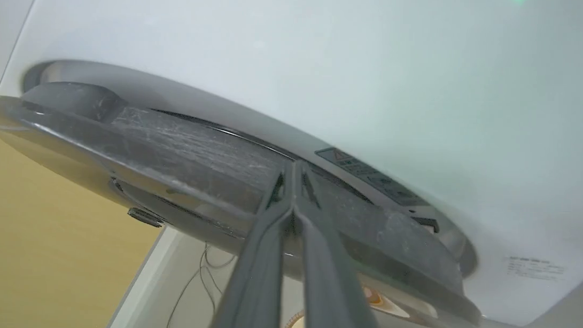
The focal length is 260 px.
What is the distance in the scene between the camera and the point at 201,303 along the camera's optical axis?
90.6 centimetres

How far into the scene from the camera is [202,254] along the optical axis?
102.6cm

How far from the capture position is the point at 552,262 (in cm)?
14.5

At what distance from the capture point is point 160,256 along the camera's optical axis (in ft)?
3.728

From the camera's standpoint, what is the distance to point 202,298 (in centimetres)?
91.5

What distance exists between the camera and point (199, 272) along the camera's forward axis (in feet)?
3.230

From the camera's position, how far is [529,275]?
0.176 meters

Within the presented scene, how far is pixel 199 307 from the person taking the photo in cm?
90.1

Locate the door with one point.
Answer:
(161, 151)

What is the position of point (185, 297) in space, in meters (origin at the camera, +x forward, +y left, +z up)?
(0.960, 0.387, -0.487)
